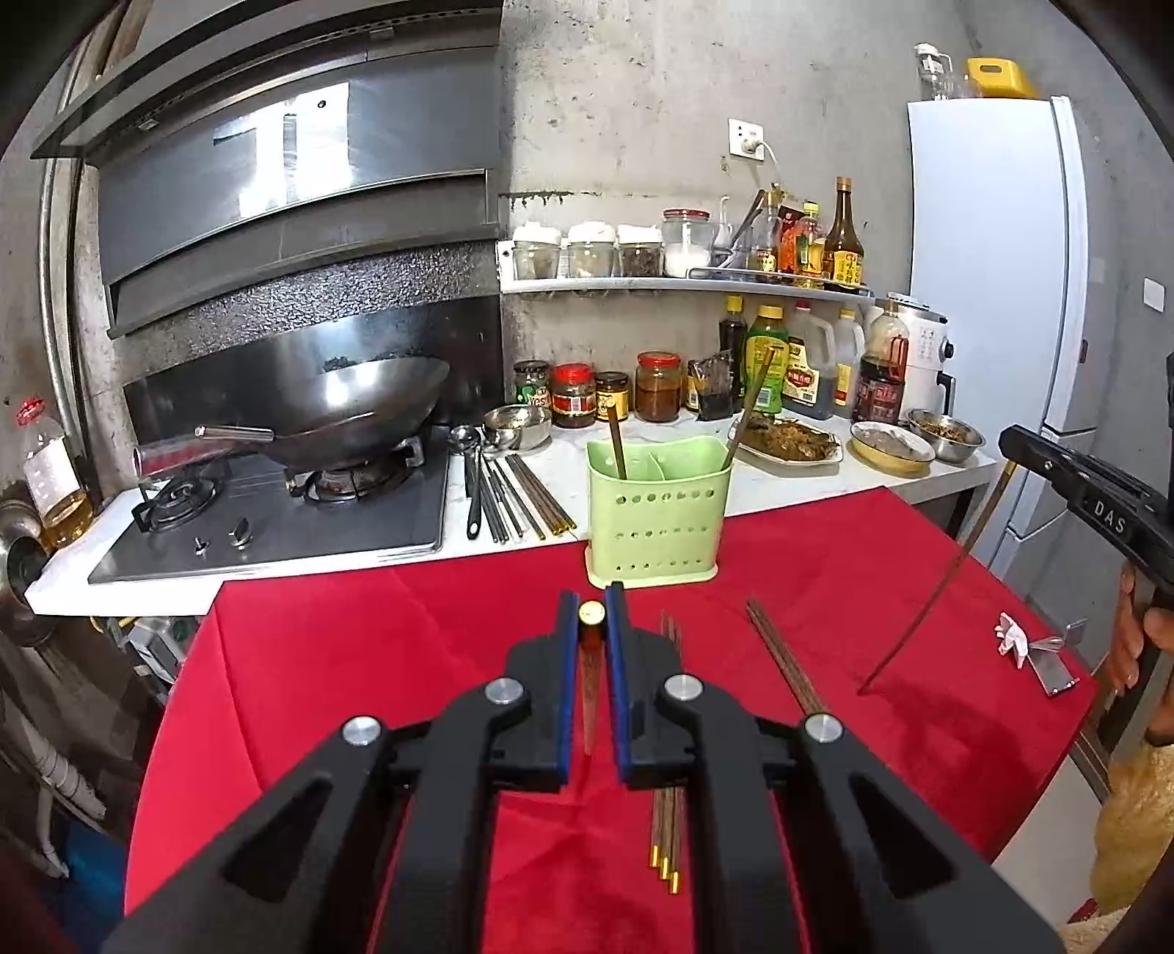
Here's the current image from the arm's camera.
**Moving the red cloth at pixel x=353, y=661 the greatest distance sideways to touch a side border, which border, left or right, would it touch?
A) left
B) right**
B

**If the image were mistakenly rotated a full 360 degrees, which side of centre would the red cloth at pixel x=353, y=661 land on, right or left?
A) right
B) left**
B

